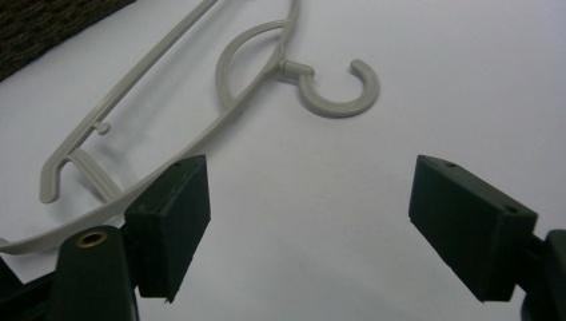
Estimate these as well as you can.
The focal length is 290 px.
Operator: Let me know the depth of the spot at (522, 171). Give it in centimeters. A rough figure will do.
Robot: 19 cm
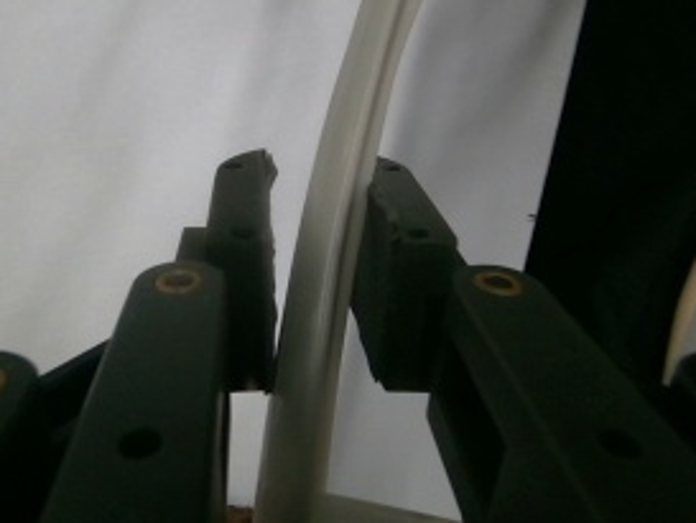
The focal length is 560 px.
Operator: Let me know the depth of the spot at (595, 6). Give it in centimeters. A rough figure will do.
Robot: 32 cm
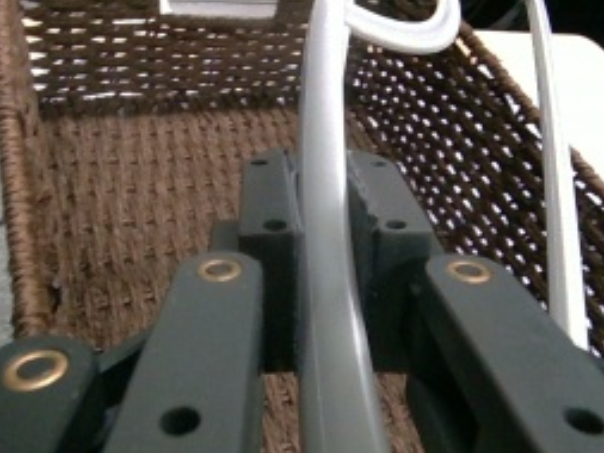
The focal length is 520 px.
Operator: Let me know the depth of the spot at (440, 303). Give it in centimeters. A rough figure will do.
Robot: 7 cm
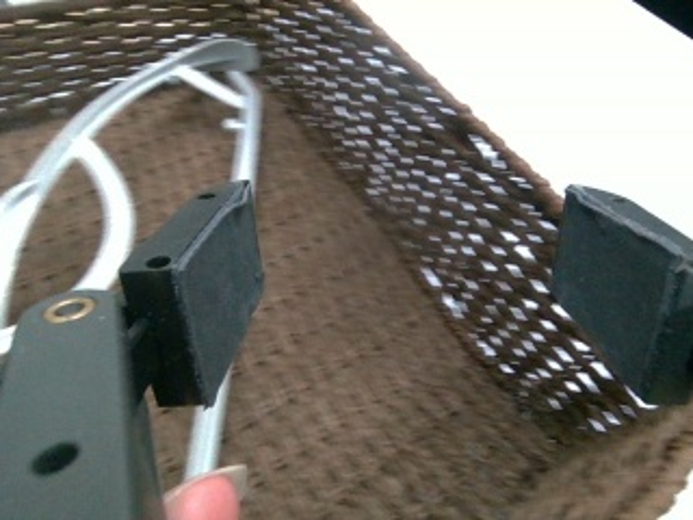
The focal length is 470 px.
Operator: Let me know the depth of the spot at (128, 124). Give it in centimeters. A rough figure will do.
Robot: 34 cm
